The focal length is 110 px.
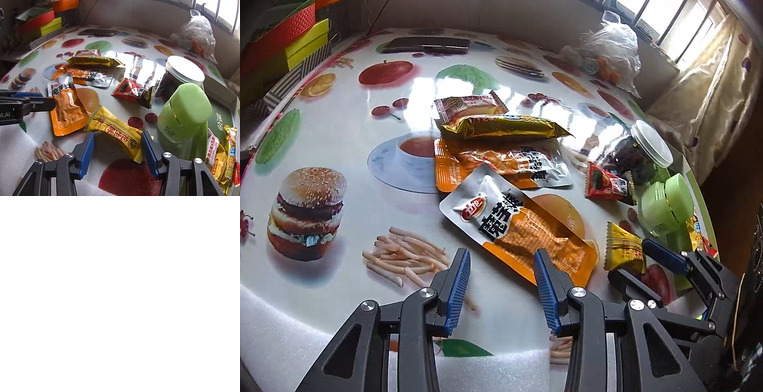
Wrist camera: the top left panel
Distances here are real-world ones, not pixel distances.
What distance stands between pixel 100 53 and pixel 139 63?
106 mm

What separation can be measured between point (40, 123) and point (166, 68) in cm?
21.4

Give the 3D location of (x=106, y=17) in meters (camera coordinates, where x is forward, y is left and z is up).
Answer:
(0.515, 0.077, 0.473)

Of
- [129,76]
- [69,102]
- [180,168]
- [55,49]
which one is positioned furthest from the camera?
[55,49]

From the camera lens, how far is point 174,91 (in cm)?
16.1

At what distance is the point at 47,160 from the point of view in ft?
0.322

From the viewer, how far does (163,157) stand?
0.071 meters

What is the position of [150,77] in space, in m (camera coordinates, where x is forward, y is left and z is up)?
(0.213, -0.062, 0.041)

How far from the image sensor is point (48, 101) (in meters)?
0.123

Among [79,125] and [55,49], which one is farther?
[55,49]

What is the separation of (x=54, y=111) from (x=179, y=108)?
6.44 inches

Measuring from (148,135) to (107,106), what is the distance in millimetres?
78

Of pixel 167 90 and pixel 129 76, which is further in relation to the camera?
pixel 129 76

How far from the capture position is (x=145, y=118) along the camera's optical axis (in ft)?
0.494

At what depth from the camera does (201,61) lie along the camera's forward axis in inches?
12.88

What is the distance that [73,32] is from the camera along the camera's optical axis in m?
0.439

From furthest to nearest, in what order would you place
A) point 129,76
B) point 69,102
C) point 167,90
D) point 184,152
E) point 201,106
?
point 129,76 > point 167,90 > point 69,102 > point 184,152 > point 201,106

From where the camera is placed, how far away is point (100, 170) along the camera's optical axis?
101mm

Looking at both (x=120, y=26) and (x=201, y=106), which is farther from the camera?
(x=120, y=26)

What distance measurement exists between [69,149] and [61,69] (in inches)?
6.57

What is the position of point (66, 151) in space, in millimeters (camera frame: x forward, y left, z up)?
(112, 67, -65)

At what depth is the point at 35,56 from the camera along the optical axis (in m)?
0.277

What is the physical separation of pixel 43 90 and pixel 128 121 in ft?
0.558
